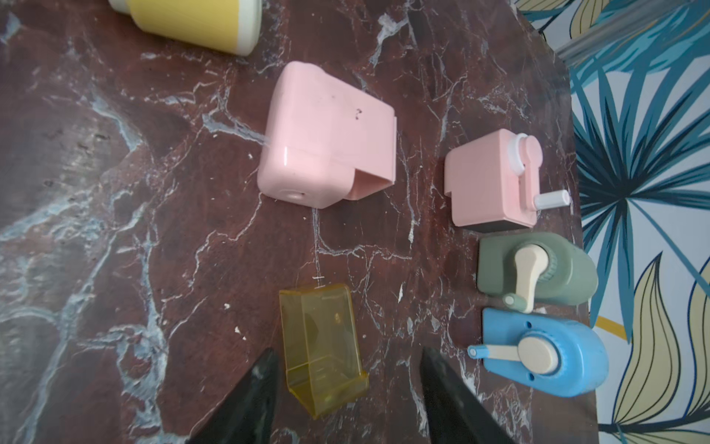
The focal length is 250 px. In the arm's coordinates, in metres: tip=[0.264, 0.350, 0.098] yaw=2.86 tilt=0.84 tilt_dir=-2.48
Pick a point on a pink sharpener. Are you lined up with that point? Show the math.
Pink sharpener: at (326, 143)
Where the gripper would land, going straight down: (307, 336)
Error right in the picture ≈ 0.001 m
Error up in the picture ≈ 0.095 m
Picture right, in the arm's axes = (cos(yaw), sin(yaw)) = (cos(2.86), sin(2.86)) = (-0.961, 0.278)
Picture up, in the arm's axes = (-sin(yaw), cos(yaw)) = (-0.278, -0.961)
Move = error right * picture right + error up * picture up = 0.001 * (-0.961, 0.278) + 0.095 * (-0.278, -0.961) = (-0.027, -0.091) m
Target = tip + move = (0.264, 0.350) + (-0.027, -0.091) = (0.237, 0.259) m
Distance to move = sqrt((-0.027)^2 + (-0.091)^2) = 0.095 m
Lined up (within 0.02 m)? 0.095 >= 0.02, so no
